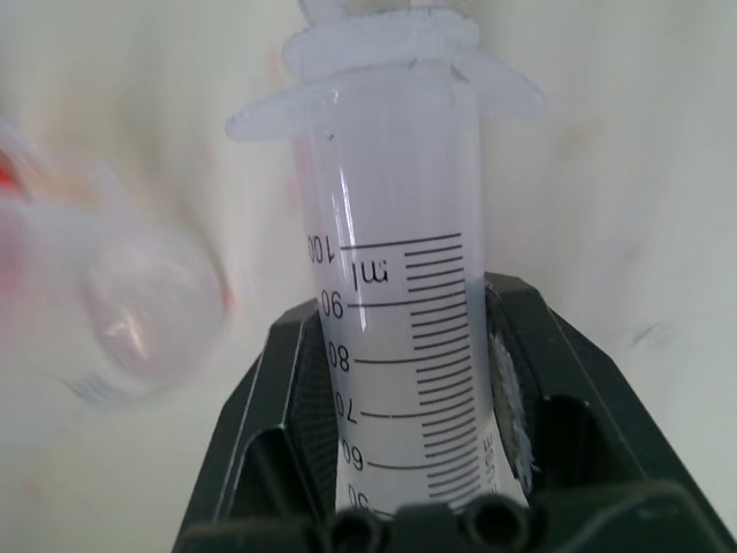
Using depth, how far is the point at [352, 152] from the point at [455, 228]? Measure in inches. 0.9 inches
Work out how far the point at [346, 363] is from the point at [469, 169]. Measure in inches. 1.6 inches
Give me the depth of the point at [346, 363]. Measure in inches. 3.3 inches
